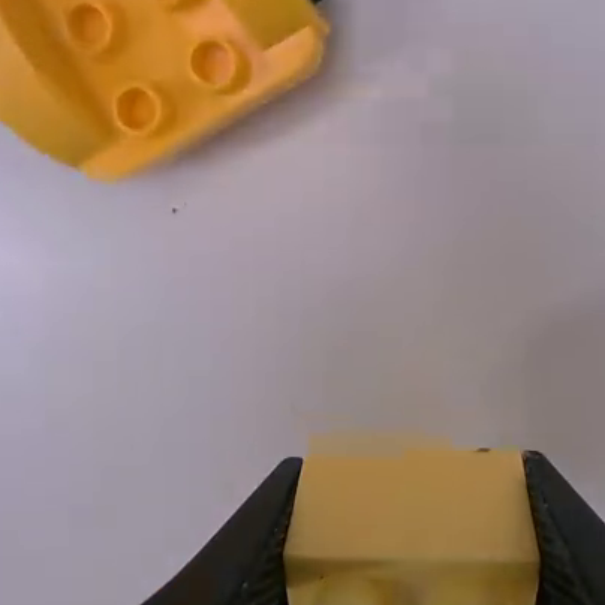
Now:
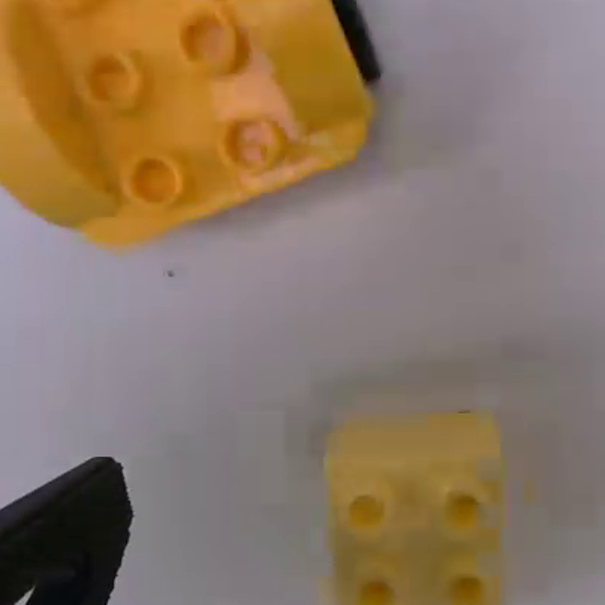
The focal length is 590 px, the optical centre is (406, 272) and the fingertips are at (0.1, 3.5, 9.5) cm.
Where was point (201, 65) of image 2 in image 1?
[163, 0]
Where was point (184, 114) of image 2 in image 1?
[156, 46]
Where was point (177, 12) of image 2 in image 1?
out of view
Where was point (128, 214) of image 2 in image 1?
[119, 145]
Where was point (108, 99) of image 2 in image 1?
[88, 42]
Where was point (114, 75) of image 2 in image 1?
[91, 20]
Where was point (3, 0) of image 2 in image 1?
out of view
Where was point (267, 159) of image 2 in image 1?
[234, 79]
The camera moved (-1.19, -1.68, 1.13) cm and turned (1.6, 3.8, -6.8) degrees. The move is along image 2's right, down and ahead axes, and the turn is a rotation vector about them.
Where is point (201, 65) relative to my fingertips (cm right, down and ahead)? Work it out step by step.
In image 1: (163, 0)
Lens distortion: small
Without the rotation = (163, 0) rotated by (-1.6, -3.8, 6.8) degrees = (154, -17)
Parallax in y = -17 - 65 = -82 px
Pixels from centre = -17 - 272 = -289 px
Depth = (focal length * move down - pixels from centre * move ahead) / parallax = (590 * (-1.68) - (-289) * 1.13) / (-82) = (-991.2 - (-326.57)) / (-82) = -664.63 / (-82) = 8.1 cm
Right of the camera = (x - centre x) * depth / focal length = (201 - 406) * 8.1 / 590 = -2.8 cm
Down from the camera = (y - centre y) * depth / focal length = (65 - 272) * 8.1 / 590 = -2.8 cm
Offset = (right, down, depth) - fingertips = (-2.8, -2.8, 8.1) - (0.1, 3.5, 9.5) = (-2.9, -6.3, -1.4) cm
If I closed now, would that point be between the fingertips? no
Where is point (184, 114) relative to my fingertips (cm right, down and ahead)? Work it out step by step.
In image 1: (156, 46)
Lens distortion: small
Without the rotation = (156, 46) rotated by (-1.6, -3.8, 6.8) degrees = (140, 28)
Parallax in y = 28 - 114 = -86 px
Pixels from centre = 28 - 272 = -244 px
Depth = (focal length * move down - pixels from centre * move ahead) / parallax = (590 * (-1.68) - (-244) * 1.13) / (-86) = (-991.2 - (-275.72)) / (-86) = -715.48 / (-86) = 8.3 cm
Right of the camera = (x - centre x) * depth / focal length = (184 - 406) * 8.3 / 590 = -3.1 cm
Down from the camera = (y - centre y) * depth / focal length = (114 - 272) * 8.3 / 590 = -2.2 cm
Offset = (right, down, depth) - fingertips = (-3.1, -2.2, 8.3) - (0.1, 3.5, 9.5) = (-3.2, -5.7, -1.2) cm
If I closed now, would that point be between the fingertips? no
